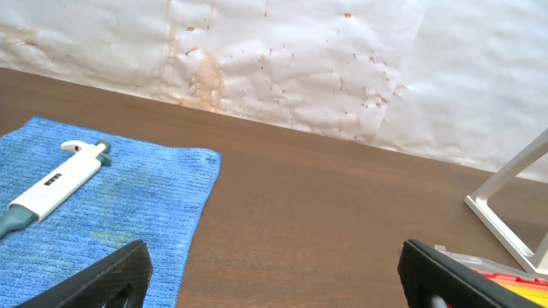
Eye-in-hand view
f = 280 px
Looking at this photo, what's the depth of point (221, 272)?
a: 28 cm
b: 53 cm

a

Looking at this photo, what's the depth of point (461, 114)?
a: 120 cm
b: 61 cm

b

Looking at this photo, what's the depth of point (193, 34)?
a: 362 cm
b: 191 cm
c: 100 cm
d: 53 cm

d

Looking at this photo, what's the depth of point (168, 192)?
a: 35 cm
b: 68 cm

a

